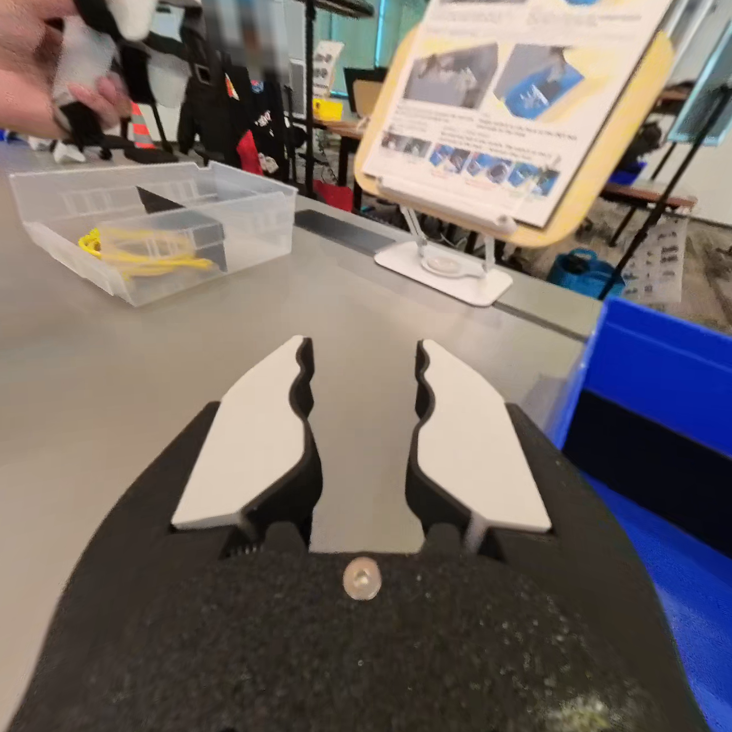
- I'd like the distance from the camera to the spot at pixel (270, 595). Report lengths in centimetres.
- 4.7 centimetres
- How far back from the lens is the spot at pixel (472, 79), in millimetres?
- 406 millimetres
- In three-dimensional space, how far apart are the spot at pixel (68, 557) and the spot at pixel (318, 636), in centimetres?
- 23.5 centimetres
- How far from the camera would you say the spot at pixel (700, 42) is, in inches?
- 140.4 inches
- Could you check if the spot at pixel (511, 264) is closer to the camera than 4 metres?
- yes
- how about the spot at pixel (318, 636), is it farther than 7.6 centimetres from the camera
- no
